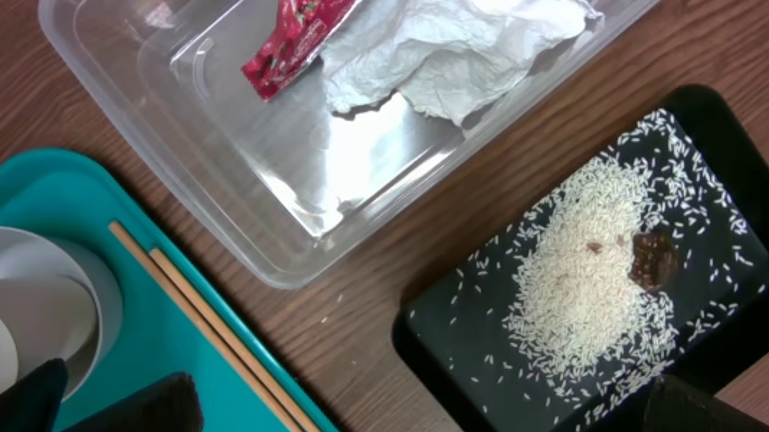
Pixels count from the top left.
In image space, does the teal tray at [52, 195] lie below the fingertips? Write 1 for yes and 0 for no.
0
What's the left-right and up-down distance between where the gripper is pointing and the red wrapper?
left 9 centimetres, up 4 centimetres
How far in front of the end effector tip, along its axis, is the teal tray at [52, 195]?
~23 centimetres
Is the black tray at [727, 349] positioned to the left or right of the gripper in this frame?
right
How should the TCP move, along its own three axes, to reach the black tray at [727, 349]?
right 23 centimetres, down 16 centimetres, forward 21 centimetres
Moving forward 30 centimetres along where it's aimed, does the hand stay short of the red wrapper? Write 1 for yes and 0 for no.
0
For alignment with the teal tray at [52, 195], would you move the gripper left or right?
left
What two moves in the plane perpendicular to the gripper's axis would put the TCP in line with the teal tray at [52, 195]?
left 26 centimetres, down 4 centimetres
